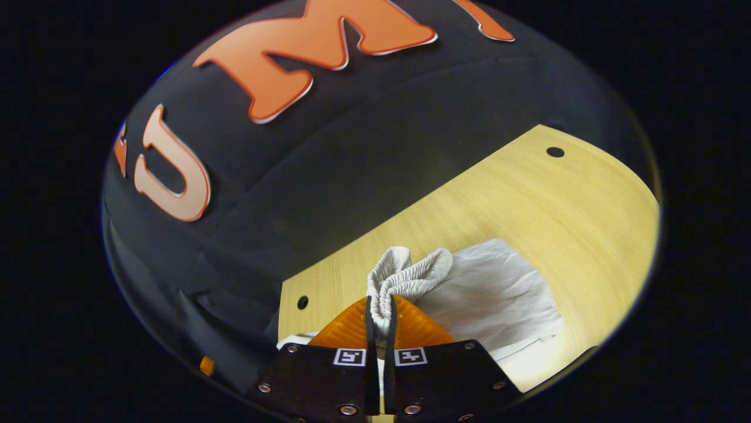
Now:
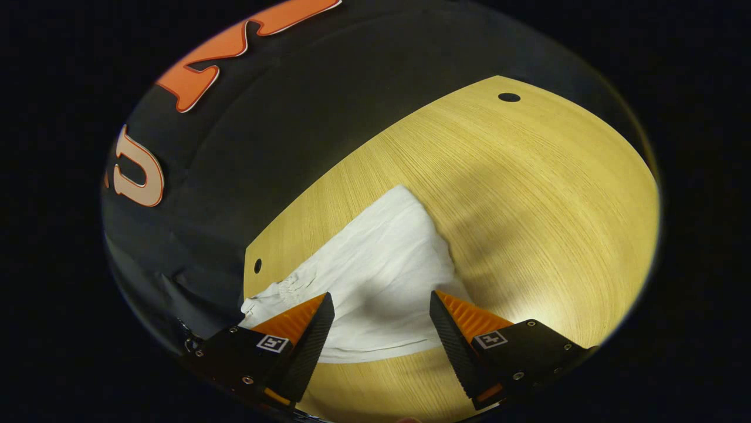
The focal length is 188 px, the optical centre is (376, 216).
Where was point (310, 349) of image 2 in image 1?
on the gripper
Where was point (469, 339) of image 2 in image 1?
on the gripper
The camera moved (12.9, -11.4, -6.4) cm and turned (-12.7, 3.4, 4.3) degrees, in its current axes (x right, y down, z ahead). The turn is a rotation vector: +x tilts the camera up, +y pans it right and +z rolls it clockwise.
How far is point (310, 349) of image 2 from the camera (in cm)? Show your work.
In image 1: it moves with the camera, so can't triangulate
Depth ≈ 7.5 cm
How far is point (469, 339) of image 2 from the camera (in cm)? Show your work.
In image 1: it moves with the camera, so can't triangulate
Depth ≈ 6.9 cm
